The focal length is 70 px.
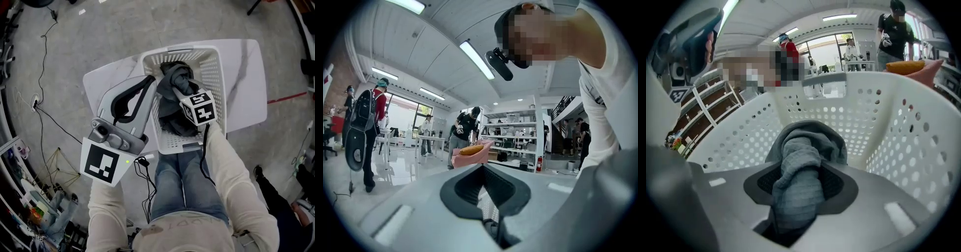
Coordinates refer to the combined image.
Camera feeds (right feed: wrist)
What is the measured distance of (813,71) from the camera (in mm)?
1644

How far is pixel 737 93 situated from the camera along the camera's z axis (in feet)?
6.962

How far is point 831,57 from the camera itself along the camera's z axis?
324.4cm
